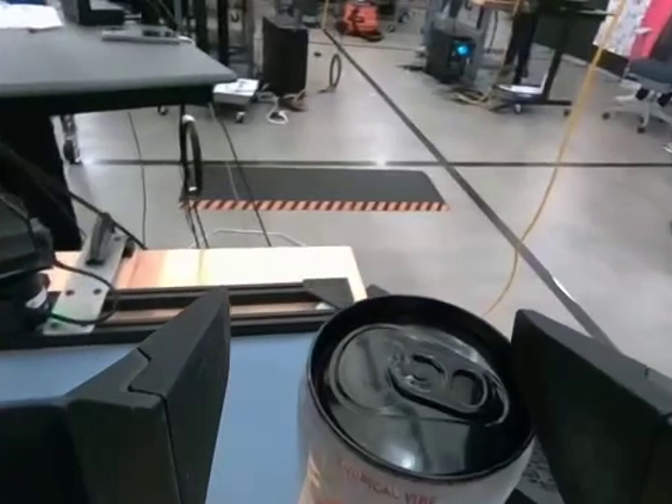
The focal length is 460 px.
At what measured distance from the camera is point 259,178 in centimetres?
260.2

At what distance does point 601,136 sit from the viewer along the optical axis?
375.9 cm

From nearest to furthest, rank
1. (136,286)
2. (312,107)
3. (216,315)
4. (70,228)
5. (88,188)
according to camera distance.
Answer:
(216,315) < (136,286) < (70,228) < (88,188) < (312,107)

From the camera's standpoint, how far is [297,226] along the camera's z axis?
2.245 meters

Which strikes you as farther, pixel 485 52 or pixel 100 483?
pixel 485 52

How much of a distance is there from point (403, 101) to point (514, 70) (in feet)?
3.688

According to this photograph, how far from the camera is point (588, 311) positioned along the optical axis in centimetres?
189.5

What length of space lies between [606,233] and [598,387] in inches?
110.44

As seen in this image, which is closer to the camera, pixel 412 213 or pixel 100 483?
pixel 100 483

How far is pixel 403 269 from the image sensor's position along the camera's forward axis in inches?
80.01

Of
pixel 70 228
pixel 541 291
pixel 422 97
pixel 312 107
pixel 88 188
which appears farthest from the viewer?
pixel 422 97

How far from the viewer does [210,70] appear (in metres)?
0.936

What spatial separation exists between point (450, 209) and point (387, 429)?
2514mm

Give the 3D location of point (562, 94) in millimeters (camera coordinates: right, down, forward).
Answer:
(2190, -1524, 4286)

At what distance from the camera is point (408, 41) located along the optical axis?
5543 millimetres

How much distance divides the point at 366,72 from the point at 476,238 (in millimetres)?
2987

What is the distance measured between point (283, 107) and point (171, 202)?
5.615 ft

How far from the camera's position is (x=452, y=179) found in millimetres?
2852

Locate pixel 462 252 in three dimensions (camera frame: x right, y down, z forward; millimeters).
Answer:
(618, 4, 2183)

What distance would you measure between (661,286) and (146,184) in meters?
2.640

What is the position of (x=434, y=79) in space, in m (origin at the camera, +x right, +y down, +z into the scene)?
(1.053, -1.840, 4.773)

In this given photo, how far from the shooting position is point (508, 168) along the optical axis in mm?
3058

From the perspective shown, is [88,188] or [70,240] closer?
[70,240]
